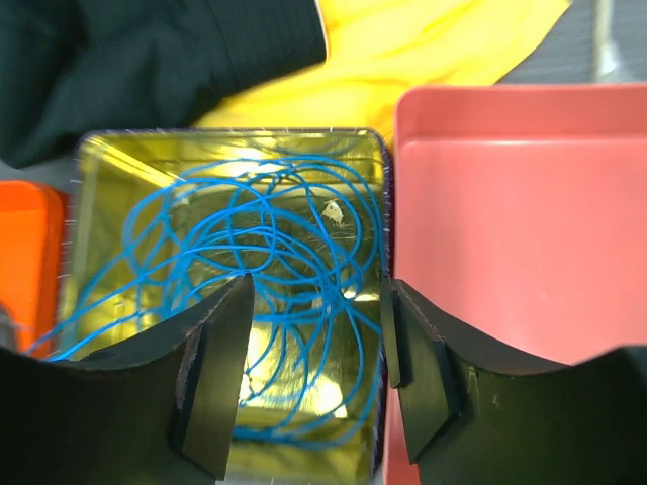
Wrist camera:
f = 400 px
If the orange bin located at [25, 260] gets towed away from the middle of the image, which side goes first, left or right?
left
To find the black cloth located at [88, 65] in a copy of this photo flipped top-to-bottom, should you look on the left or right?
left
